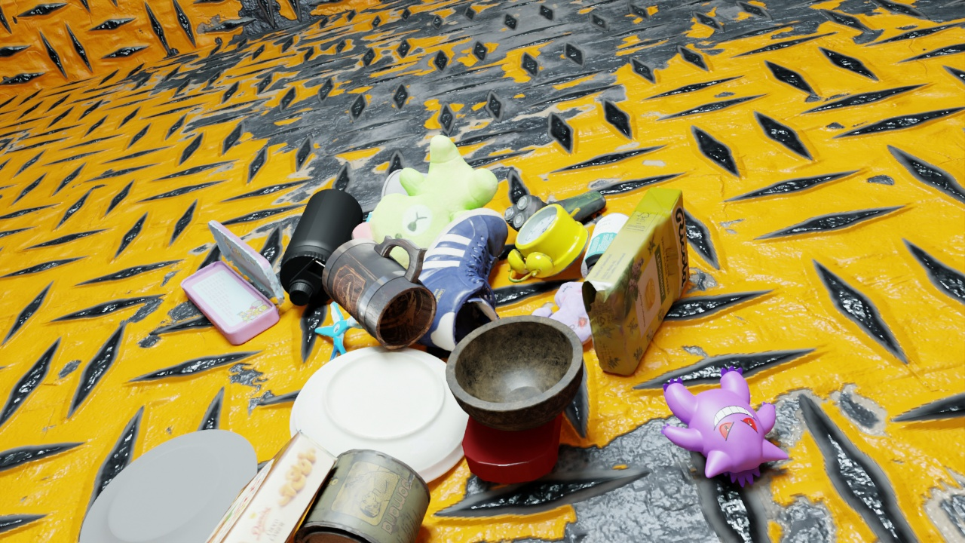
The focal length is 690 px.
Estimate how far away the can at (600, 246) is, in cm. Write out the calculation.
Edges: (626, 214), (582, 276)
Real span parallel to the image plane: about 9.1 cm
Span in the image = sqrt((626 - 582)^2 + (276 - 214)^2) = 76 px
Depth = focal length * real span / span in the image = 690 * 9.1 / 76 = 82.6 cm
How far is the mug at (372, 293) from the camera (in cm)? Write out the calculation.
Edges: (326, 292), (431, 292)
Real span parallel to the image plane: about 11.1 cm
Span in the image = 431 - 326 = 105 px
Depth = focal length * real span / span in the image = 690 * 11.1 / 105 = 72.9 cm
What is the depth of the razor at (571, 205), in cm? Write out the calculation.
Edges: (504, 215), (605, 201)
Real span parallel to the image plane: about 13.9 cm
Span in the image = sqrt((605 - 504)^2 + (215 - 201)^2) = 102 px
Depth = focal length * real span / span in the image = 690 * 13.9 / 102 = 94.0 cm
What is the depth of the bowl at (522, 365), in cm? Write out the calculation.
Edges: (445, 372), (583, 372)
Real span parallel to the image plane: about 12.3 cm
Span in the image = 583 - 445 = 138 px
Depth = focal length * real span / span in the image = 690 * 12.3 / 138 = 61.5 cm
